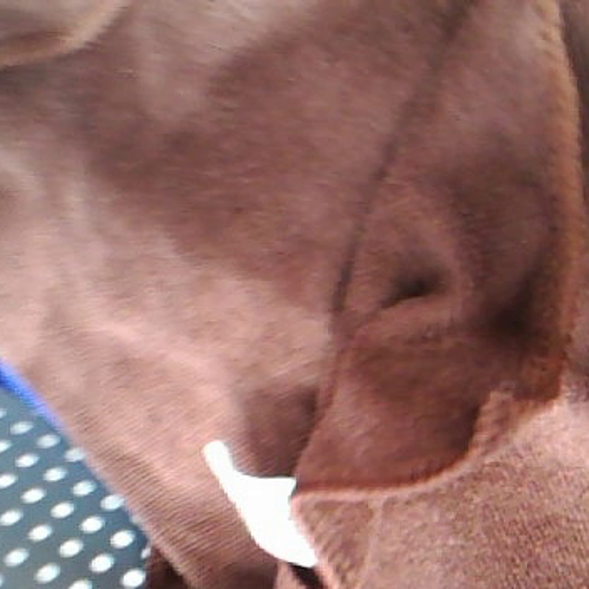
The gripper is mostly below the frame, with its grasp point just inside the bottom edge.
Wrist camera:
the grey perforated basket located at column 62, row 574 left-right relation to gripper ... left
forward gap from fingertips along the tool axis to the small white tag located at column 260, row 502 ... 0.045 m
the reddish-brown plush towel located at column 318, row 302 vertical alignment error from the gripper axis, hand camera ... up: 0.025 m
